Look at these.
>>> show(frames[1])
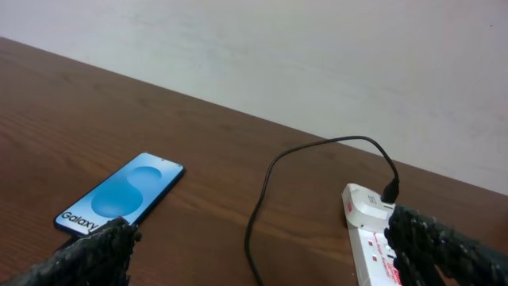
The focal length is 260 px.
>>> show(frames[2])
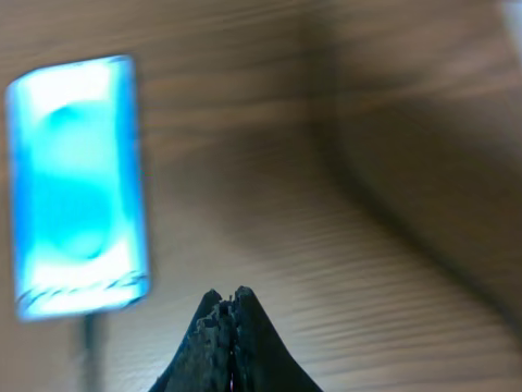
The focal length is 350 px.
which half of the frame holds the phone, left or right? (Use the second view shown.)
left
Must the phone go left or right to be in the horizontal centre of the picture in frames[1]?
right
